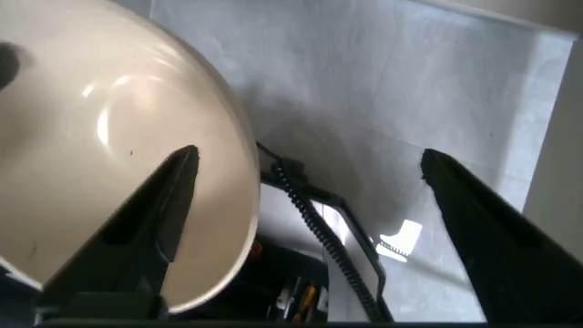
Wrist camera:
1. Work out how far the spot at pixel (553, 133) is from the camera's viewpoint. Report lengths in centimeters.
49.0 centimeters, roughly.
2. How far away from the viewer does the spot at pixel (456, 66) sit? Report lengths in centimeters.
Close to 61.7 centimeters.
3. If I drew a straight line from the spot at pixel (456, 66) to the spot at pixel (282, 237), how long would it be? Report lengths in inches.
19.6 inches
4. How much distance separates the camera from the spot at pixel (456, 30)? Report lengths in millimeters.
It's roughly 606 millimeters from the lens.
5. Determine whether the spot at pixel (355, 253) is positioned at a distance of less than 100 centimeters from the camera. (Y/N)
Y
